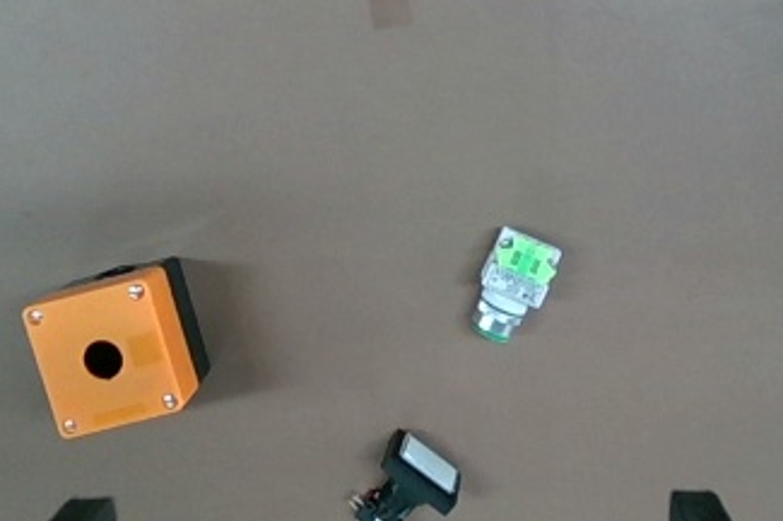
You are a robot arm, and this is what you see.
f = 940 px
The depth at the orange box @ [116, 338] is 51 centimetres.
The real-world width of the orange box @ [116, 338] is close to 9 centimetres.
